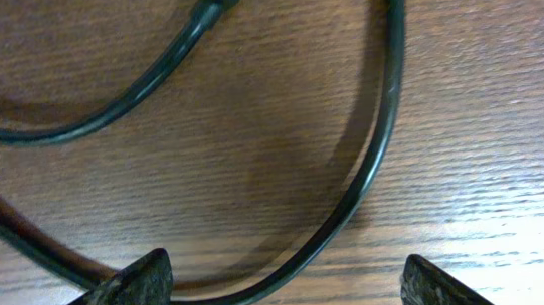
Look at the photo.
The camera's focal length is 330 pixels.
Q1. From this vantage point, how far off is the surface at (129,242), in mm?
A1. 128

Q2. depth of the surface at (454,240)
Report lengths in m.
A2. 0.11

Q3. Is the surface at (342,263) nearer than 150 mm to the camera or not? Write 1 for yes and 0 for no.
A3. 1

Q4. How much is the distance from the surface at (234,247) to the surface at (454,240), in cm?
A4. 8

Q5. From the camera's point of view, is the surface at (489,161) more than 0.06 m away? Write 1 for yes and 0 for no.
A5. 1

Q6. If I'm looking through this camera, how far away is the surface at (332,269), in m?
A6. 0.12

